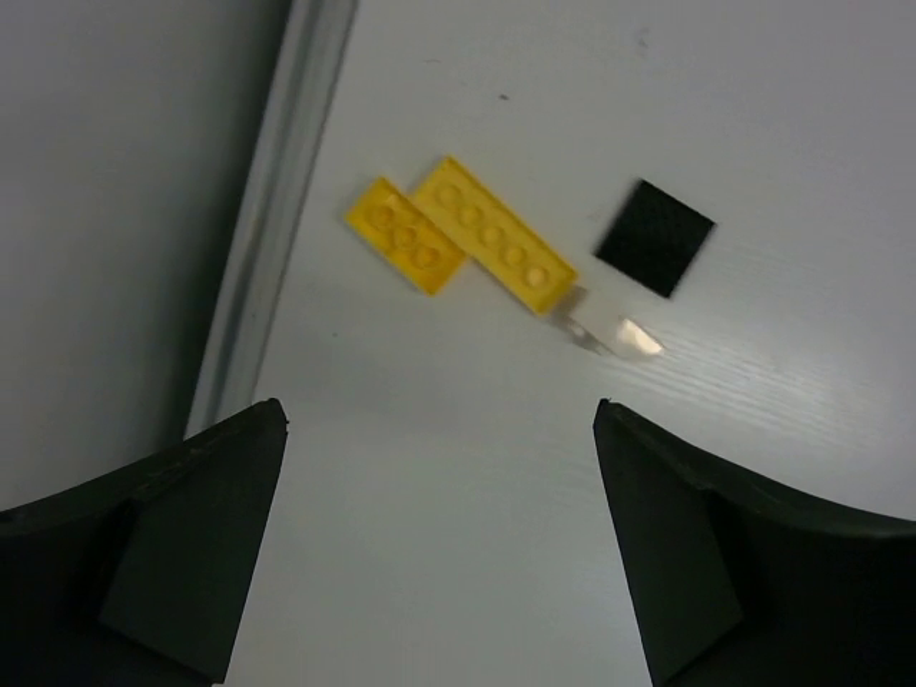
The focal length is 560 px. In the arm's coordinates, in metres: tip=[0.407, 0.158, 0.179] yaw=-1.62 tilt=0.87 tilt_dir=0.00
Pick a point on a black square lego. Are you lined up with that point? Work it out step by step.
Black square lego: at (656, 235)
Where the gripper would land if lowered vertically: (467, 375)
Offset right in the picture ≈ 0.103 m
Offset up in the picture ≈ 0.075 m
Picture right, in the arm's axes = (cos(yaw), sin(yaw)) = (cos(-1.62), sin(-1.62)) = (-0.049, -0.999)
Picture up, in the arm's axes = (-sin(yaw), cos(yaw)) = (0.999, -0.049)
Move = offset right * picture right + offset up * picture up = 0.103 * (-0.049, -0.999) + 0.075 * (0.999, -0.049) = (0.070, -0.107) m
Goal = tip + move = (0.407, 0.158) + (0.070, -0.107) = (0.477, 0.051) m
Length of the move = sqrt(0.070^2 + (-0.107)^2) = 0.128 m
Lined up (within 0.02 m)? 0.128 >= 0.02, so no
